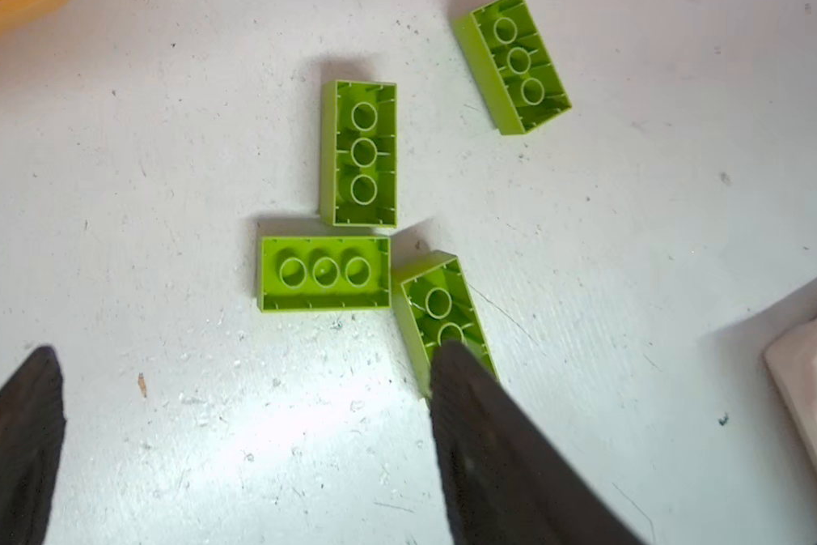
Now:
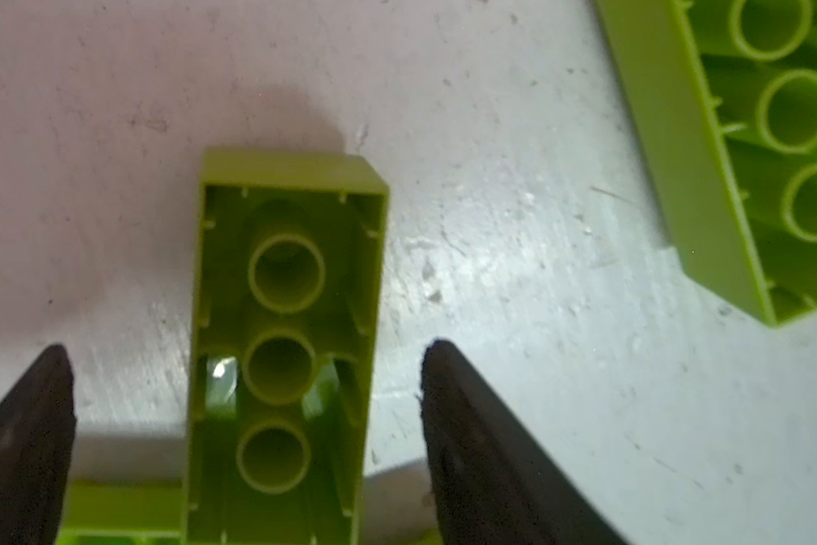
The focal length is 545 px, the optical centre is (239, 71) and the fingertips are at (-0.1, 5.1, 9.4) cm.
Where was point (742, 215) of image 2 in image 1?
[511, 101]
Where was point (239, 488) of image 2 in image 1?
[350, 206]
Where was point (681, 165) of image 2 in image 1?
[489, 85]
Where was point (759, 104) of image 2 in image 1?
[507, 59]
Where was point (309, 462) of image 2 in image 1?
[376, 192]
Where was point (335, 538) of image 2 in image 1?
[389, 220]
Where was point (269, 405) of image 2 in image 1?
[360, 167]
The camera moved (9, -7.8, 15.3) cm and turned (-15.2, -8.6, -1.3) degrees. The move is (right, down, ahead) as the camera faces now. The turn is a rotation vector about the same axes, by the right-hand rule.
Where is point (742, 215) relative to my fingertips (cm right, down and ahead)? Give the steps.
Match in image 1: (511, 101)
Lens distortion: small
With the camera's turn undone = (511, 101) rotated by (15.2, 8.6, 1.3) degrees = (631, -42)
Shift in y = -42 - 215 = -257 px
Pixels from centre = -42 - 71 = -113 px
Depth = (focal length × move down - pixels from centre × move ahead) / shift = (545 × (-7.8) - (-113) × 15.3) / (-257) = (-4251 - (-1728.9)) / (-257) = -2522.1 / (-257) = 9.8 cm
Right of the camera ≈ 9.1 cm
Down from the camera ≈ 2.4 cm
Offset = (right, down, depth) - fingertips = (9.1, 2.4, 9.8) - (-0.1, 5.1, 9.4) = (9.2, -2.7, 0.4) cm
If I closed now, would that point be between the fingertips? no
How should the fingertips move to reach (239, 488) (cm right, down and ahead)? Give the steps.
Match in image 1: (350, 206)
Lens distortion: small
With the camera's turn undone = (350, 206) rotated by (15.2, 8.6, 1.3) degrees = (433, 64)
Shift in y = 64 - 488 = -424 px
Pixels from centre = 64 - 71 = -7 px
Depth = (focal length × move down - pixels from centre × move ahead) / shift = (545 × (-7.8) - (-7) × 15.3) / (-424) = (-4251 - (-107.1)) / (-424) = -4143.9 / (-424) = 9.8 cm
Right of the camera ≈ 0.0 cm
Down from the camera ≈ 7.0 cm
Offset = (right, down, depth) - fingertips = (0.0, 7.0, 9.8) - (-0.1, 5.1, 9.4) = (0.1, 1.9, 0.4) cm
If I closed now, would that point be between the fingertips? no
